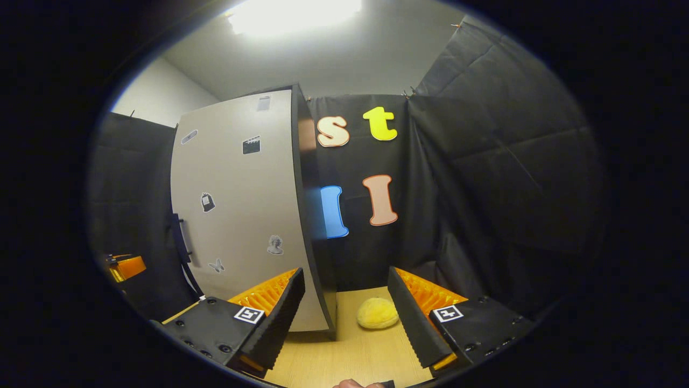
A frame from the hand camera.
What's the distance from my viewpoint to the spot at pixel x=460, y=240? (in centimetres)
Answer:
51.2
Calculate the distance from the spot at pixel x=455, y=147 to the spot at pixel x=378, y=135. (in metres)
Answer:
0.325
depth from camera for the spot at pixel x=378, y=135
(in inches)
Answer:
26.0
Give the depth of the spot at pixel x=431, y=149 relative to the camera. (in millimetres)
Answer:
593
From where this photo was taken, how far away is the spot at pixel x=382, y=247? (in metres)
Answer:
0.650
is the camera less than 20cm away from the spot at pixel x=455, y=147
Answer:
No
